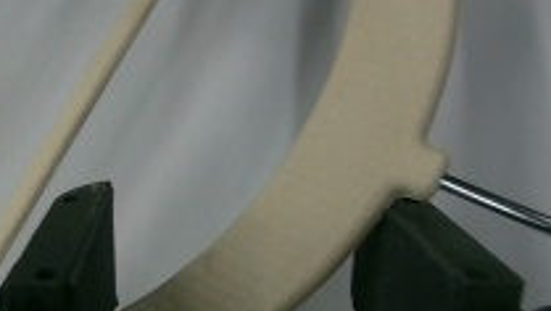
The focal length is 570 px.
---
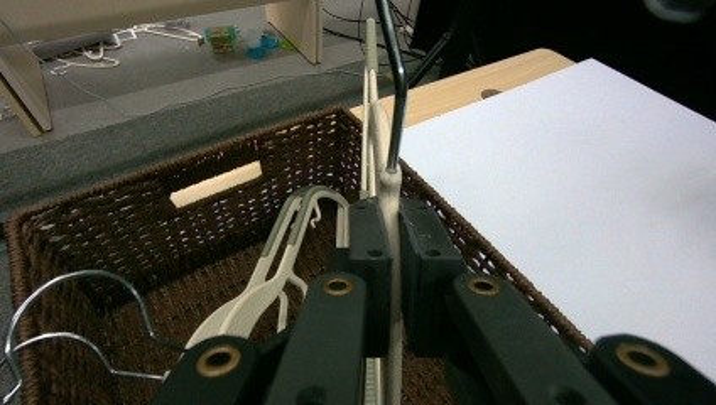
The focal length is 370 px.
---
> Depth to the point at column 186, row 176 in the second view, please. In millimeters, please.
291 mm
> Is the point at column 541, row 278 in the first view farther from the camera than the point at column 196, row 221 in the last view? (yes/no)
no
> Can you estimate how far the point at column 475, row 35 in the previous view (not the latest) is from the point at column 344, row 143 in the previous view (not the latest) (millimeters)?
77 mm
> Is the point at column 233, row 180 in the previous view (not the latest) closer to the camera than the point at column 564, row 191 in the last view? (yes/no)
yes
